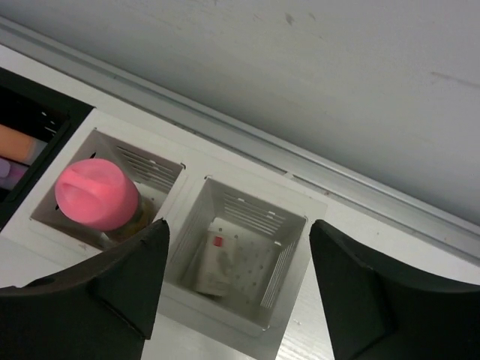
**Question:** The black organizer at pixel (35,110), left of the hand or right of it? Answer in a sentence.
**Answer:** With the gripper as reference, the black organizer at pixel (35,110) sits to the left.

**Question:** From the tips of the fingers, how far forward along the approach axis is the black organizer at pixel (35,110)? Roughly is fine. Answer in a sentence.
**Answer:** The along-axis distance from the fingertips to the black organizer at pixel (35,110) works out to 118 mm.

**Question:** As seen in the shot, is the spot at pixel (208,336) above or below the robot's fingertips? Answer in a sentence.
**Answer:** The spot at pixel (208,336) appears below the robot's fingertips in the shot.

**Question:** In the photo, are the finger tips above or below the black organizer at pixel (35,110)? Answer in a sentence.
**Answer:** In the photo, the finger tips are below the black organizer at pixel (35,110).

